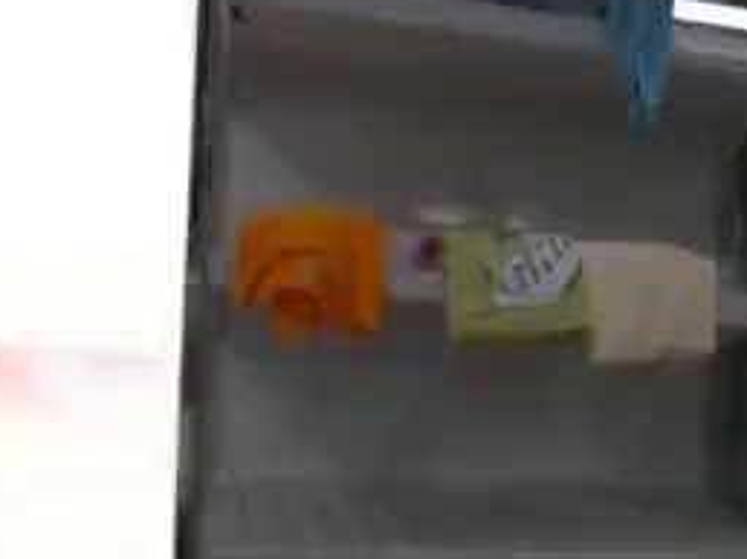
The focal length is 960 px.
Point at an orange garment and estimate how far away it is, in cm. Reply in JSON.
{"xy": [311, 250], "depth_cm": 113.3}
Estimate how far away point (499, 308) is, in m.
1.198
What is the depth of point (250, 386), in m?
1.516
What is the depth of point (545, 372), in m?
1.637
